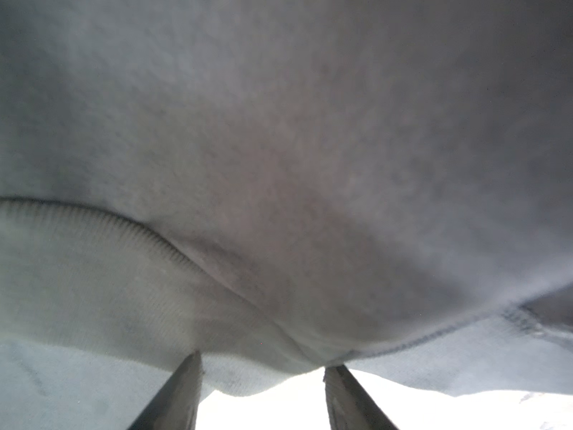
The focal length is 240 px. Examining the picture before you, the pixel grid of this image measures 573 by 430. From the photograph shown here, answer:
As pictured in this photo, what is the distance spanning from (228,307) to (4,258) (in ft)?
0.23

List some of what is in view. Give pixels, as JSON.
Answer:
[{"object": "ribbed hem band", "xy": [80, 283]}]

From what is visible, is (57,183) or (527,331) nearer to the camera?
(57,183)

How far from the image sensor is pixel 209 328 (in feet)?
0.27

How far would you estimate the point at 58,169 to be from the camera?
0.194ft

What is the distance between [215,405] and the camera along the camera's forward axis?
0.12 m

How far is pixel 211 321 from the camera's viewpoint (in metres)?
0.08

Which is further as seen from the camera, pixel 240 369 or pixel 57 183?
pixel 240 369

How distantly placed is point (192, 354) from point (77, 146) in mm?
72

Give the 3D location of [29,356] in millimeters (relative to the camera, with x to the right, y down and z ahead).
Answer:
(-114, 58, 94)

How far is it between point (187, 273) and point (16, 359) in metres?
0.10

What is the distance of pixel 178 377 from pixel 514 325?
11.8 centimetres

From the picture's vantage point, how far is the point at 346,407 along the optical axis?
0.07 metres

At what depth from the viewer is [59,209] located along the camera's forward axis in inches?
2.51

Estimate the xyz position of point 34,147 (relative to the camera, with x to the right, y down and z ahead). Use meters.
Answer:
(-0.063, -0.016, 0.055)

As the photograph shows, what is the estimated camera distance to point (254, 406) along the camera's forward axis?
5.10 inches

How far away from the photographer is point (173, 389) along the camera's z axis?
6.6 cm
